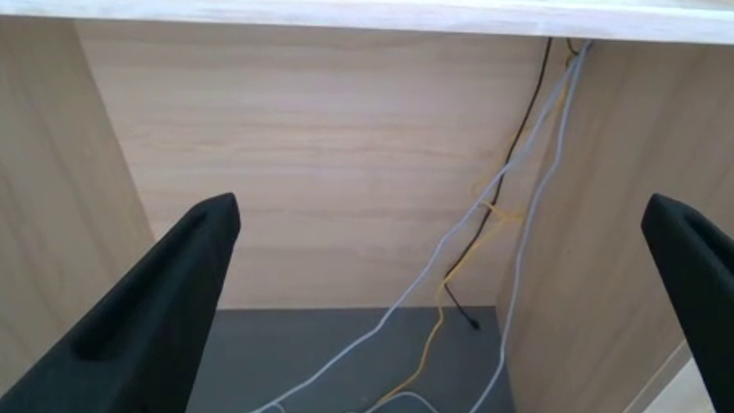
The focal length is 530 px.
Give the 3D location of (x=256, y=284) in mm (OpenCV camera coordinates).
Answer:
(-236, 172, 1157)

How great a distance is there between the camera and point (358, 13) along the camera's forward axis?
0.860 ft

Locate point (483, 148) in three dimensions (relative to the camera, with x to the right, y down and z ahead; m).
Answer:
(0.203, -0.098, 0.909)

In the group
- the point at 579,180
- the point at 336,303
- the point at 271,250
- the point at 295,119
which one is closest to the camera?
the point at 579,180

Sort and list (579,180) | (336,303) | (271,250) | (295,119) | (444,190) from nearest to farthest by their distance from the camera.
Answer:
(579,180), (295,119), (444,190), (271,250), (336,303)

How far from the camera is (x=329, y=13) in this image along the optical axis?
262 mm

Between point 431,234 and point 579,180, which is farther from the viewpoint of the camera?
point 431,234

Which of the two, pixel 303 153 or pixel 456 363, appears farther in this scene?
pixel 456 363

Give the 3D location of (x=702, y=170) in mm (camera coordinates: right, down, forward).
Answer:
(332, -35, 500)

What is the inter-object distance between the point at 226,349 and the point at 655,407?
2.779 ft

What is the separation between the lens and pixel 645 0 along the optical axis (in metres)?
0.267

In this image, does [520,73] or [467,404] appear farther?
[467,404]

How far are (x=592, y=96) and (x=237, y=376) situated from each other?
2.820 feet

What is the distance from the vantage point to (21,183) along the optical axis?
66.0 centimetres

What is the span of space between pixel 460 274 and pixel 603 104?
53.2 centimetres

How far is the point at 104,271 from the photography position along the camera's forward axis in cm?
85.5

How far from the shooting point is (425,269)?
3.696ft

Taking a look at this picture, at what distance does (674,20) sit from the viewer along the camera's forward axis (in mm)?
262

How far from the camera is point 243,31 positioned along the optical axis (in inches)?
30.07

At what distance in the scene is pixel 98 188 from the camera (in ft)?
2.691

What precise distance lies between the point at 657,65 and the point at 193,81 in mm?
628

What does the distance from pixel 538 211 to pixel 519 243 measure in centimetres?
12.1

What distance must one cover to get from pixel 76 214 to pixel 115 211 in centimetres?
10.3
